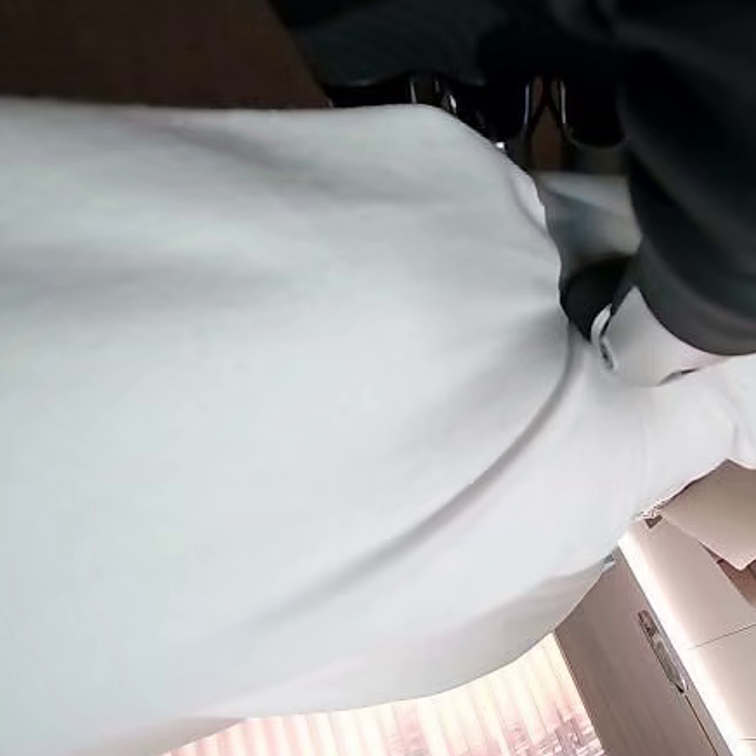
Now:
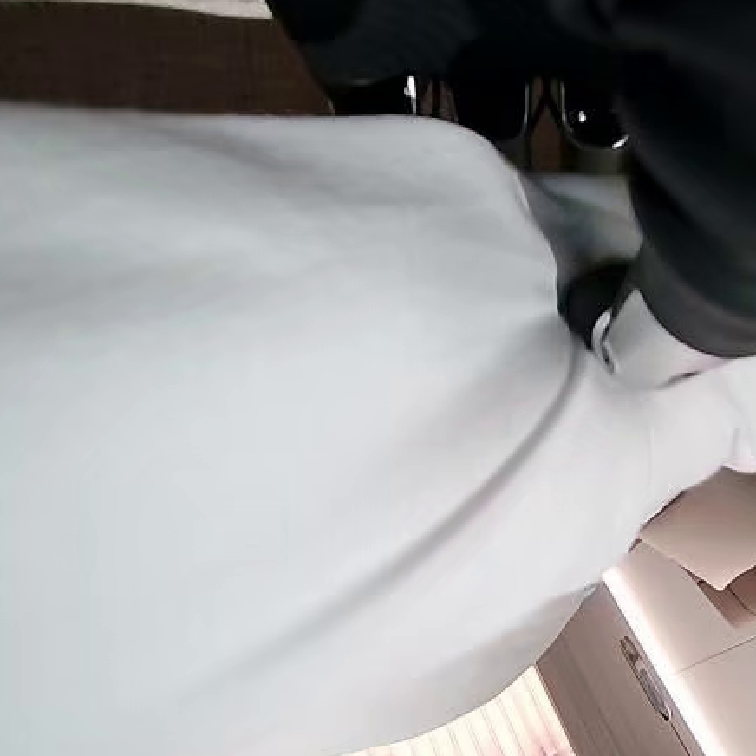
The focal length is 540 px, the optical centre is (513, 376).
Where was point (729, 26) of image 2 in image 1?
on the gripper
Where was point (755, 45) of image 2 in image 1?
out of view
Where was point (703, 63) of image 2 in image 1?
on the gripper
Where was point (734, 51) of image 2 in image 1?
on the gripper
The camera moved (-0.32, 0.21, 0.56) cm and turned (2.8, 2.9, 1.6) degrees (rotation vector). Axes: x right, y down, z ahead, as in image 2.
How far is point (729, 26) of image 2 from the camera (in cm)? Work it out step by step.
Match in image 1: it moves with the camera, so can't triangulate
Depth: about 6.5 cm
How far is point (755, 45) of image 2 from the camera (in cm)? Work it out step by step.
Match in image 1: out of view, so can't triangulate
Depth: about 6.5 cm
